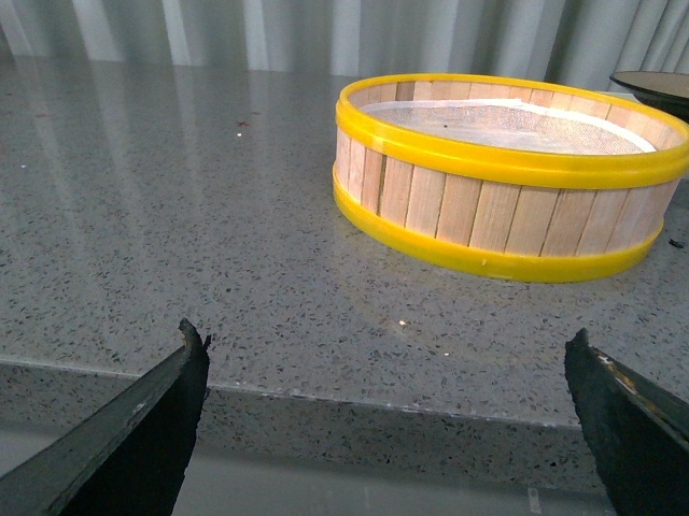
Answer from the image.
- distance camera to the point at (383, 230): 24.5 cm
- dist the point at (295, 303) to the point at (170, 234): 9.9 cm
- the point at (575, 31) depth estimate: 68.5 cm
- far object the point at (113, 404) vs the point at (59, 331): The point at (59, 331)
- camera range to the point at (512, 165): 19.3 cm
